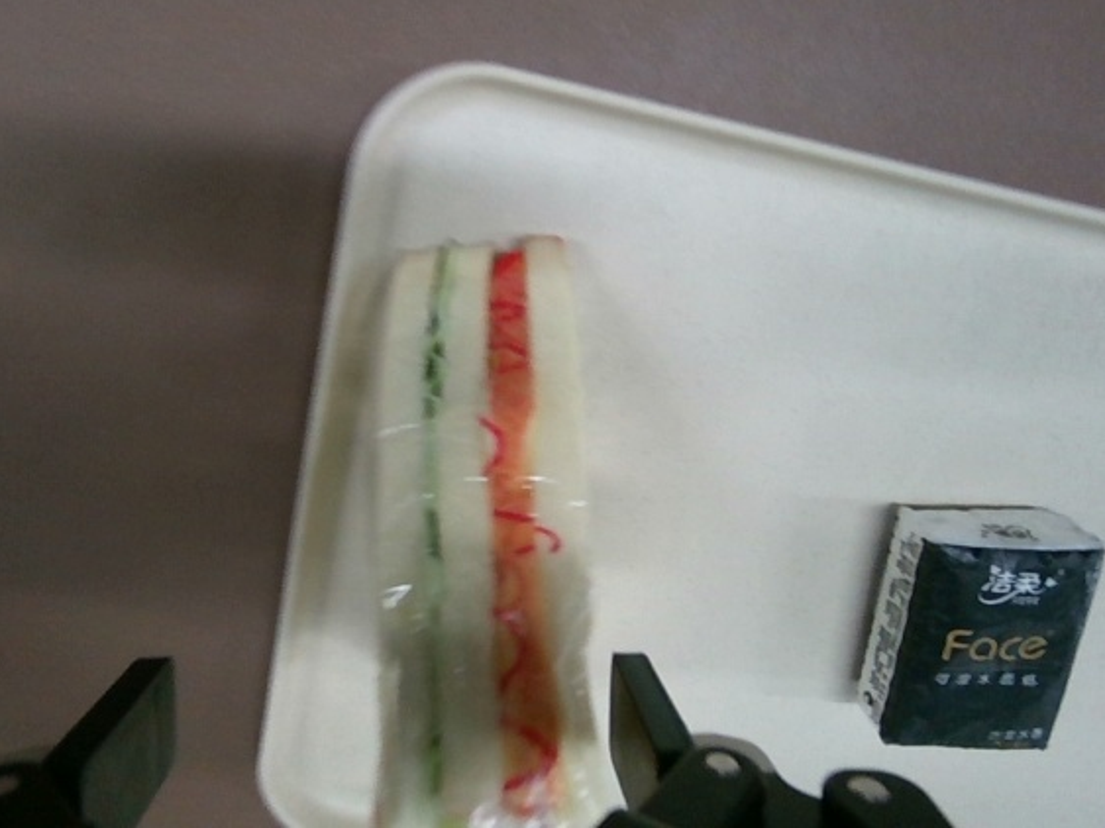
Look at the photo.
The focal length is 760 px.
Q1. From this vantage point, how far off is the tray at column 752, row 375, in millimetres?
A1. 238 millimetres.

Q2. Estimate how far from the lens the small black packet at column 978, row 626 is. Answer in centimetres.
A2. 22.9 centimetres.

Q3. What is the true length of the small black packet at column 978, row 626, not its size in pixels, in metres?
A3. 0.077 metres.

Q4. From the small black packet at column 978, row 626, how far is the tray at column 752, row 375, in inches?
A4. 4.0 inches.

